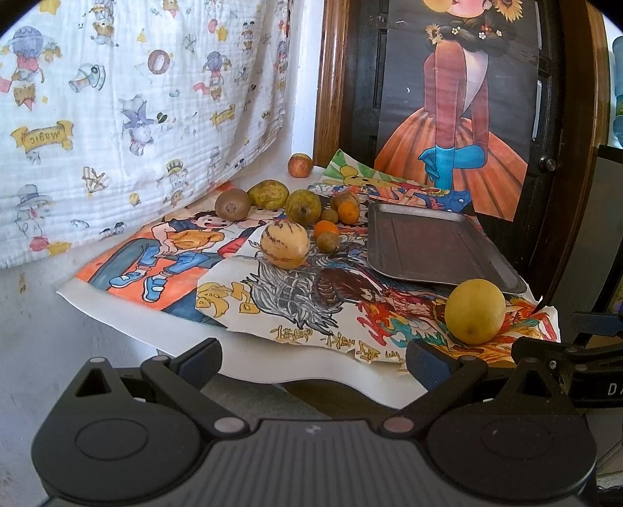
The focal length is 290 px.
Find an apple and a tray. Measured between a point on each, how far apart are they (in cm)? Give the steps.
Apple: pixel (299, 166), depth ≈ 72.4 cm
Tray: pixel (425, 245), depth ≈ 40.4 cm
Gap in the image plane ≈ 31.0 cm
Depth gap = 72.4 - 40.4 = 32.0 cm
Straight-line distance = √(gap in the image plane² + depth gap²) = √(31.0² + 32.0²) = 44.6 cm
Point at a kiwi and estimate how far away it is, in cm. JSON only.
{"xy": [232, 206], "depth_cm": 40.0}
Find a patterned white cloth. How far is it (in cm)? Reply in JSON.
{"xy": [131, 108], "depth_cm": 24.1}
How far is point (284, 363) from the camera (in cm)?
18.6
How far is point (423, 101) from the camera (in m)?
0.836
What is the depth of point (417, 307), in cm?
26.8
